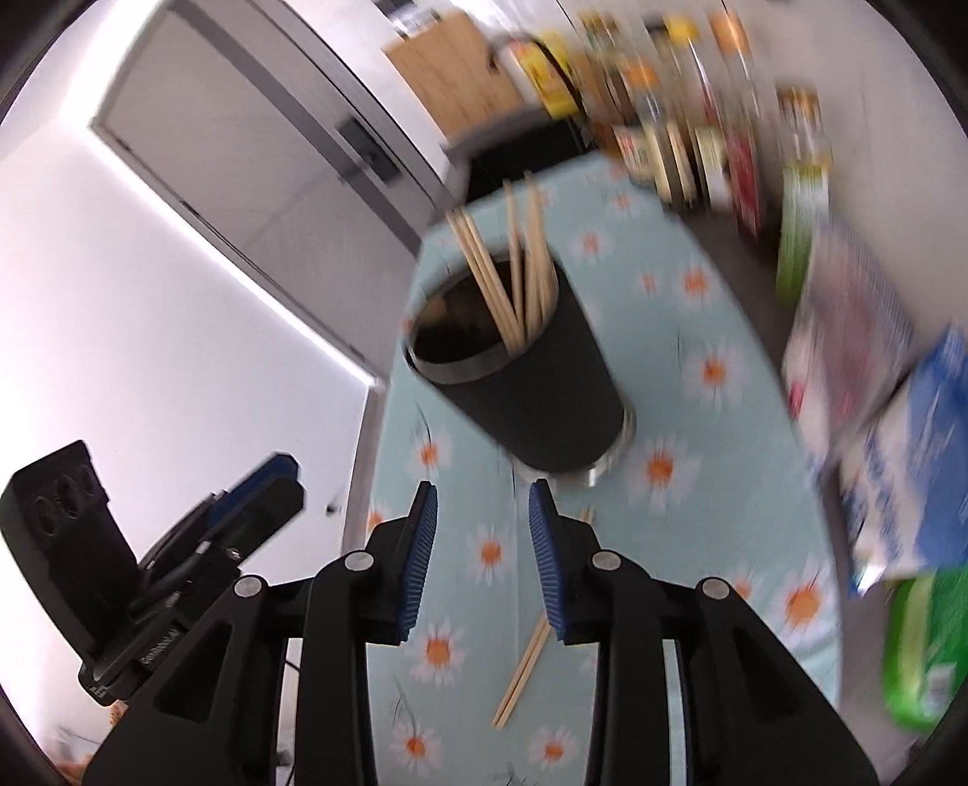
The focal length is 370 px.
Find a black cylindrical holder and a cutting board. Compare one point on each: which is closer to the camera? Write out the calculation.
Black cylindrical holder: pixel (552, 405), depth: about 23.8 cm
Cutting board: pixel (455, 83), depth: about 75.4 cm
Comparison: 23.8 < 75.4
Closer to the camera: black cylindrical holder
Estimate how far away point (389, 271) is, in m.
1.413
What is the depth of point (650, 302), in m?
0.354
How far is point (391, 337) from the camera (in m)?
1.737
